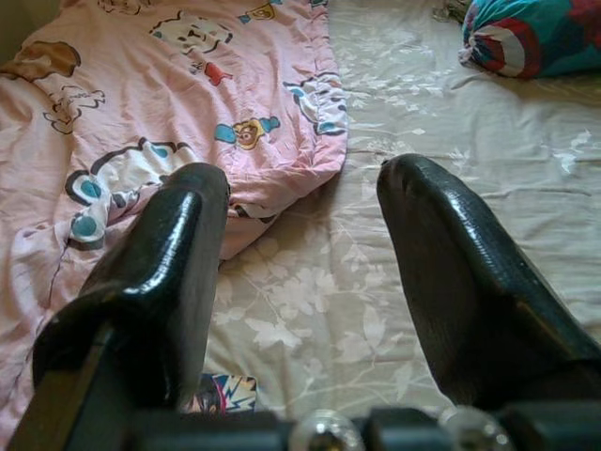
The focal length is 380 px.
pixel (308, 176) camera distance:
489 mm
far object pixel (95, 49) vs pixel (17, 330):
Pixel (95, 49)
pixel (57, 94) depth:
643 mm
